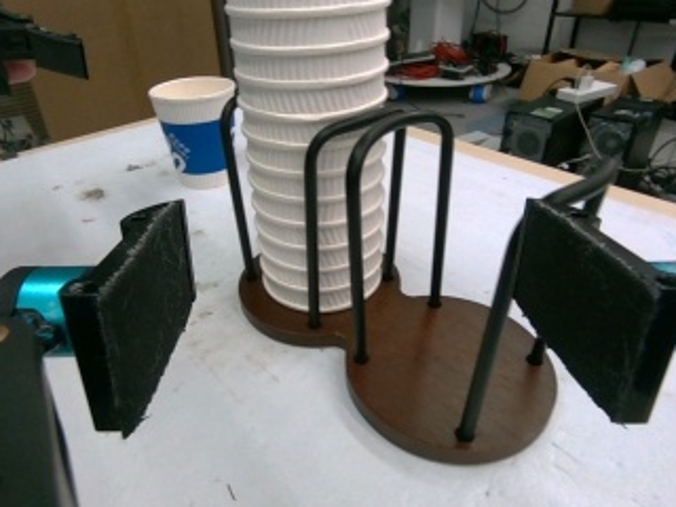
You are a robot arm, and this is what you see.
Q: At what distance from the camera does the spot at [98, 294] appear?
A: 6.7cm.
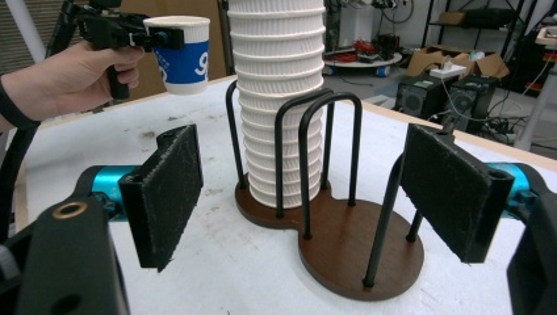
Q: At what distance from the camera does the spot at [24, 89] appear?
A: 32.9cm.
